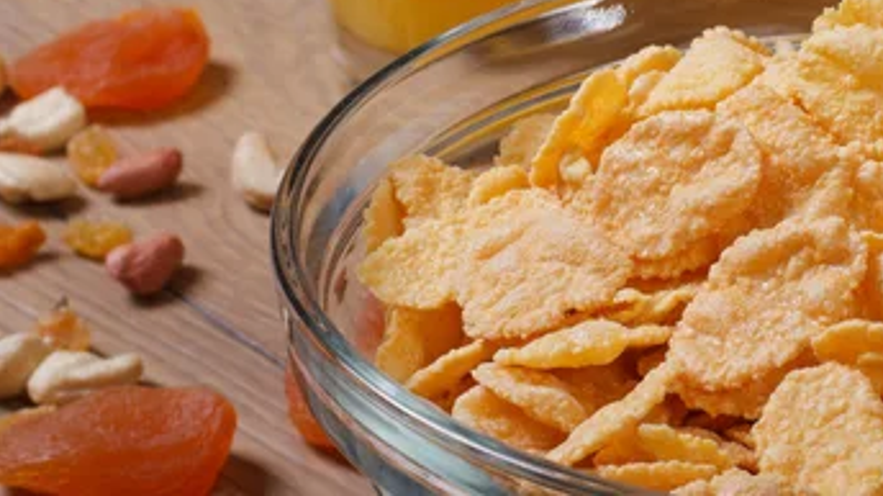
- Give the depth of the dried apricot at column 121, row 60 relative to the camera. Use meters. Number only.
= 0.605
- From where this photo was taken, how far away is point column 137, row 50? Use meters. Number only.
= 0.607
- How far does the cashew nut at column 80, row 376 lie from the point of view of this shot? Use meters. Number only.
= 0.525
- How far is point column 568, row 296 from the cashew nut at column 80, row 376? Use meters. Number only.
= 0.108
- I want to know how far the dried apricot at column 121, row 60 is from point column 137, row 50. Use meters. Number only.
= 0.004
